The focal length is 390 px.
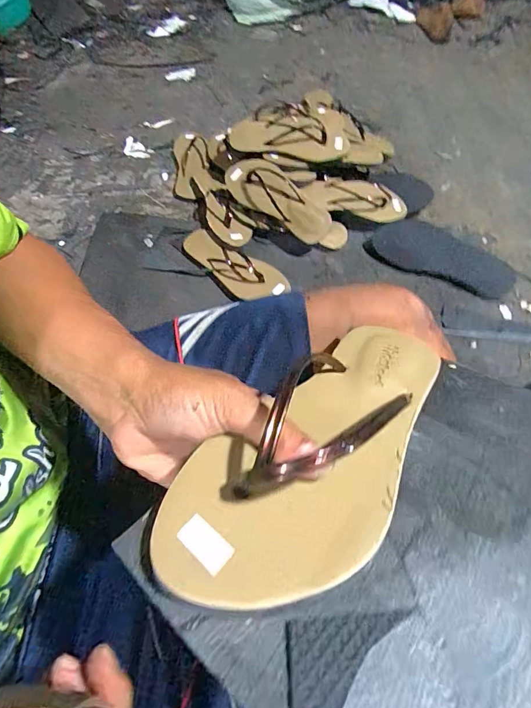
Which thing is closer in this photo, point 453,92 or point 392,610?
point 392,610

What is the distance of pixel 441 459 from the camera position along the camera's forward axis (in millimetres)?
247

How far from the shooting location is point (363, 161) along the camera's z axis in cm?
73.1

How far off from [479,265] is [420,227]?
5.12 inches

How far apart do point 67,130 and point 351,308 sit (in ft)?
3.246

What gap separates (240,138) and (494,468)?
0.749m

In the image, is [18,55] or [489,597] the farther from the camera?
[18,55]

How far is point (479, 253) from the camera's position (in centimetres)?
77.1

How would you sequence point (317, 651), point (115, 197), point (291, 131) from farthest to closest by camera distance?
point (115, 197) > point (291, 131) > point (317, 651)

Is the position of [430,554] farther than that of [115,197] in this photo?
No

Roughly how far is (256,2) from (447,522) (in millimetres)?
1545

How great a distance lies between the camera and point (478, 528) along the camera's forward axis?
215mm

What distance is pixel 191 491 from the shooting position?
204mm

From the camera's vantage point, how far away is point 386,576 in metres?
0.195

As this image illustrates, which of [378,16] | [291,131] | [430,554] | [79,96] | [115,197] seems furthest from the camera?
[378,16]

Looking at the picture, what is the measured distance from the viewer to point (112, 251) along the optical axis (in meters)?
0.736

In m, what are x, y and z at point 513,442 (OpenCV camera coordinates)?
(0.149, 0.049, 0.257)

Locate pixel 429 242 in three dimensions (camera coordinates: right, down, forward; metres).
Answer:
(0.318, -0.229, 0.763)

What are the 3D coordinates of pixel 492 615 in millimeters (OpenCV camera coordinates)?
(92, 104, 186)

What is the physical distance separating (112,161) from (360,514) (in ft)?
3.115

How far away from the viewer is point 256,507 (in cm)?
20.2

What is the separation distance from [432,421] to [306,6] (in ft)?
5.017

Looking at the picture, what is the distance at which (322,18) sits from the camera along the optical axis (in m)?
1.183
